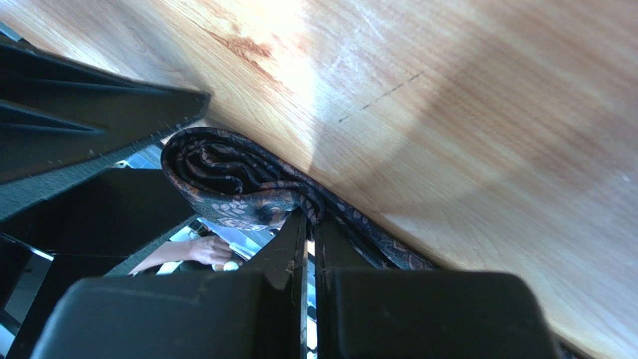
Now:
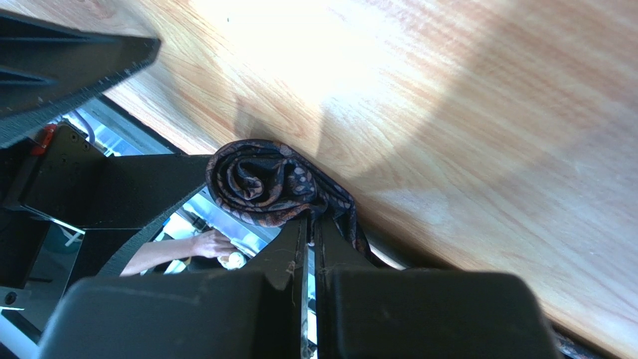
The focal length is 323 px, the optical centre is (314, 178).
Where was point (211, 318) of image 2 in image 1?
on the gripper
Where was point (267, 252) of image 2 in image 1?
on the gripper
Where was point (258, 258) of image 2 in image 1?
on the gripper
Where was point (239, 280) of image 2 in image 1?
on the gripper
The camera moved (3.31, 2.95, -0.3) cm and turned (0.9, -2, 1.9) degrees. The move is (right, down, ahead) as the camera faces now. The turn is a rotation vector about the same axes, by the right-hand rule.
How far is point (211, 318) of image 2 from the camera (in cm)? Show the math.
Same point in image 1: it moves with the camera, so can't triangulate
Estimated depth ≈ 3.1 cm
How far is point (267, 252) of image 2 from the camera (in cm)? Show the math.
Same point in image 1: it moves with the camera, so can't triangulate
Estimated depth ≈ 9.2 cm
